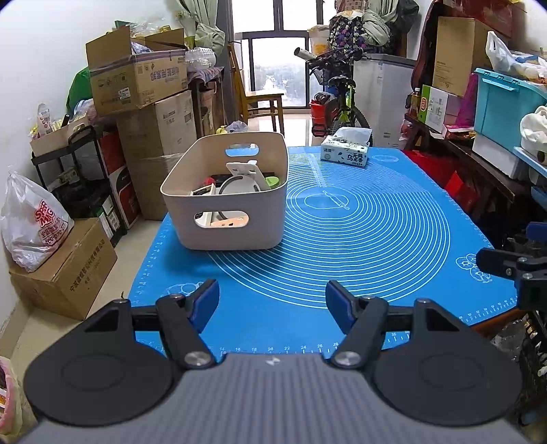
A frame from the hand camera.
Which is farther from the spot the photo was taken from, the beige plastic basket at 226,219 or pixel 234,21? -> pixel 234,21
Which is farther from the spot the photo was taken from, the tissue box at 345,155 or the white stand at 244,172? -> tissue box
Which is farther from the spot the photo was taken from, pixel 212,117 or the blue mat at 369,239? -> pixel 212,117
Which is farther from the spot the photo was taken from, pixel 316,344 or pixel 144,227? -> pixel 144,227
